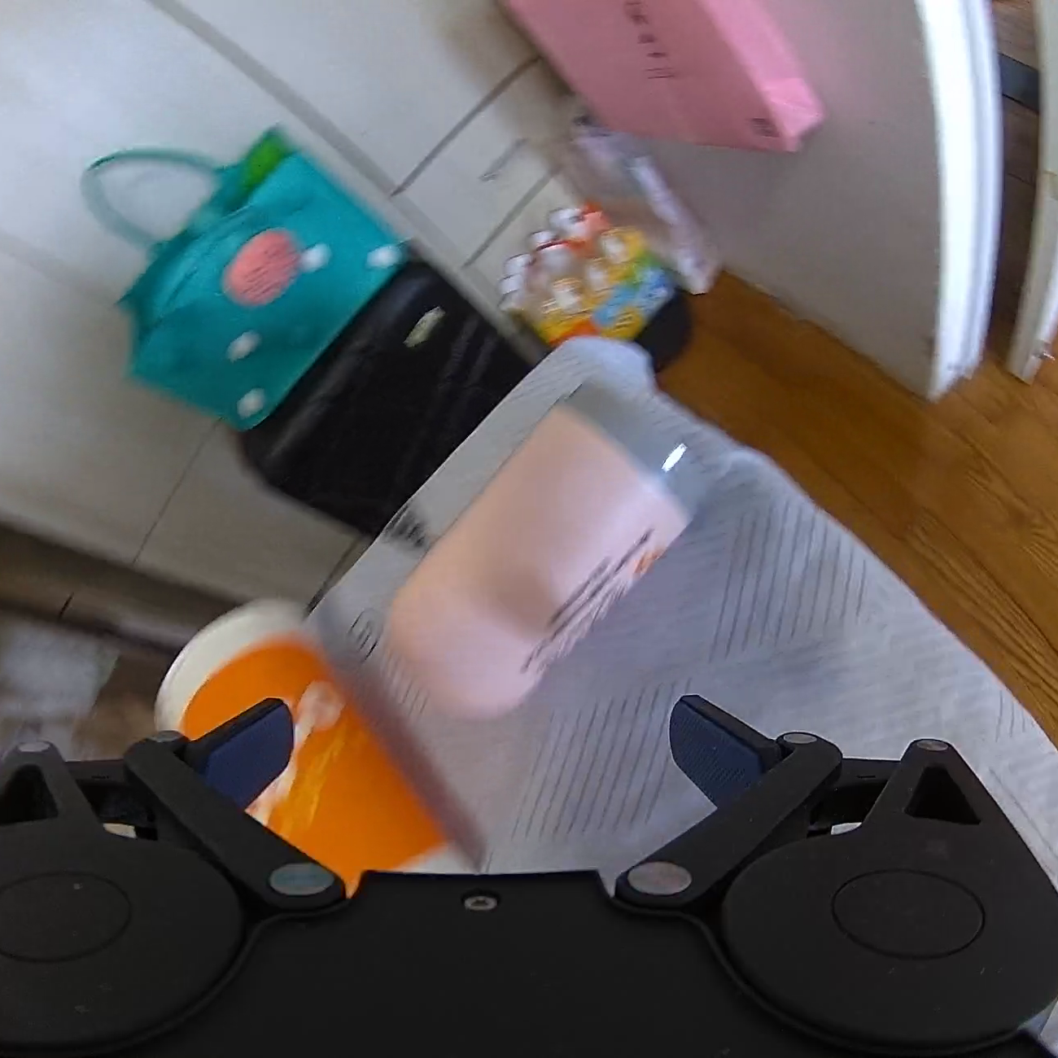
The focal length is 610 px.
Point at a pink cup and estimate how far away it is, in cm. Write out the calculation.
Position in the image: (537, 587)
Edges: (458, 517), (588, 630)
Apparent span = sqrt((588 - 458)^2 + (630 - 517)^2) = 172 px
True span ≈ 5.5 cm
Distance = focal length * true span / apparent span = 610 * 5.5 / 172 = 19.5 cm
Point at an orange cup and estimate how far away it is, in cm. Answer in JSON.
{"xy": [325, 781], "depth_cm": 19.5}
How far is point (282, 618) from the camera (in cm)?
24.3
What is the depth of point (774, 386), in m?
0.914
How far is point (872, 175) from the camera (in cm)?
46.5
